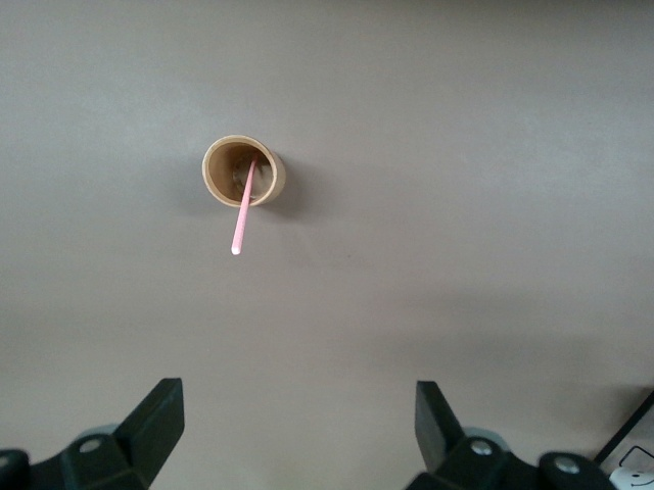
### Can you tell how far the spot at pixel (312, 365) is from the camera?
The spot at pixel (312, 365) is at a depth of 597 mm.

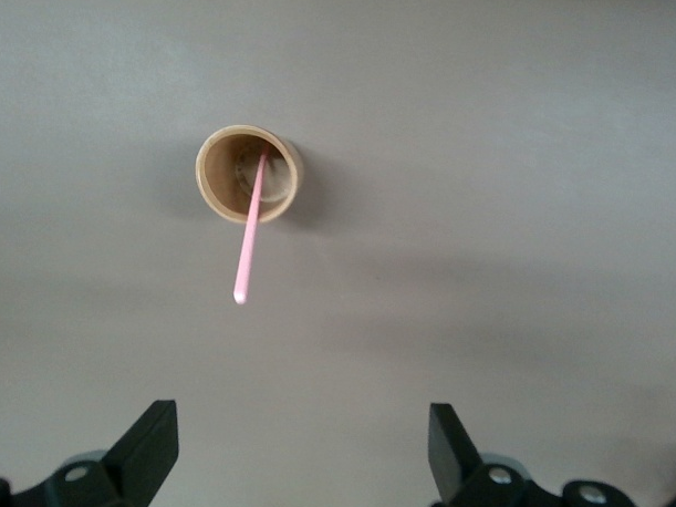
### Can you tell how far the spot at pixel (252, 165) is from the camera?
The spot at pixel (252, 165) is at a depth of 440 mm.

